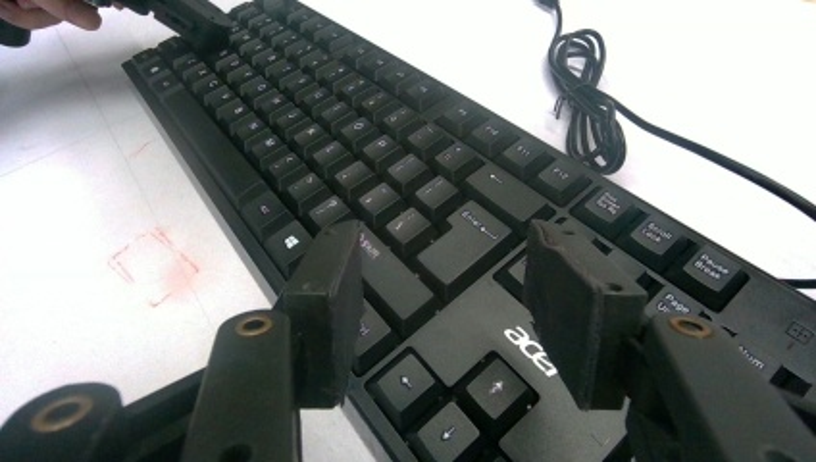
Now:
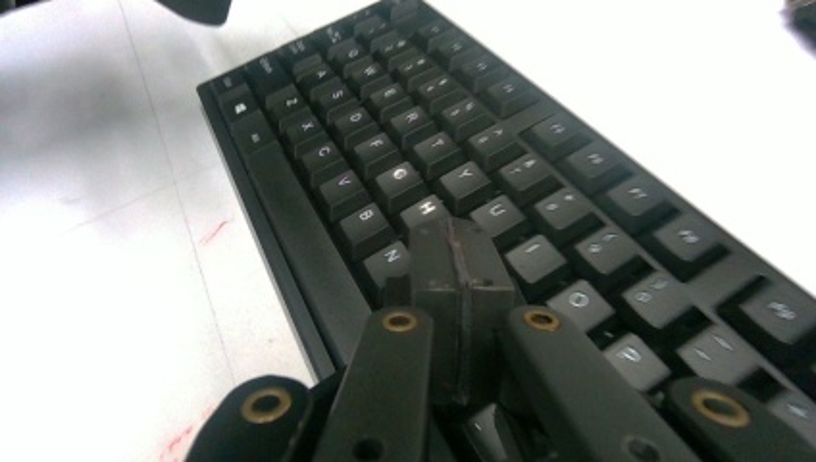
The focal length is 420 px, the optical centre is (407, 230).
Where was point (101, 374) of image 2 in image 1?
[60, 234]
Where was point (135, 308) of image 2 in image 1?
[83, 197]
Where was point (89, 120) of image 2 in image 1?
[34, 98]
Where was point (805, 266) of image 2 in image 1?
[512, 113]
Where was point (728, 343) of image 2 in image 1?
[435, 132]
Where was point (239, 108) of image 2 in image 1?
[153, 70]
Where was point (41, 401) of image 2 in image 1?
[17, 254]
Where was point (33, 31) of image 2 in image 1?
out of view
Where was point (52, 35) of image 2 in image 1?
out of view
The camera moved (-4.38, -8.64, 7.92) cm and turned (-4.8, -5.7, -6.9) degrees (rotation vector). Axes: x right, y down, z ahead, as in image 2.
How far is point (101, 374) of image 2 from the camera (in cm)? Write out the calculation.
Match in image 1: (60, 234)
Lens distortion: small
With the camera's turn undone = (60, 234) rotated by (4.8, 5.7, 6.9) degrees = (127, 163)
Parallax in y = 163 - 374 = -211 px
Pixels from centre = 163 - 230 = -67 px
Depth = (focal length * move down - pixels from centre * move ahead) / parallax = (420 * (-8.64) - (-67) * 7.92) / (-211) = (-3628.8 - (-530.64)) / (-211) = -3098.16 / (-211) = 14.7 cm
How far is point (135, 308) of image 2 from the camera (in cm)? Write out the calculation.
Match in image 1: (83, 197)
Lens distortion: small
With the camera's turn undone = (83, 197) rotated by (4.8, 5.7, 6.9) degrees = (149, 130)
Parallax in y = 130 - 308 = -178 px
Pixels from centre = 130 - 230 = -100 px
Depth = (focal length * move down - pixels from centre * move ahead) / parallax = (420 * (-8.64) - (-100) * 7.92) / (-178) = (-3628.8 - (-792)) / (-178) = -2836.8 / (-178) = 15.9 cm
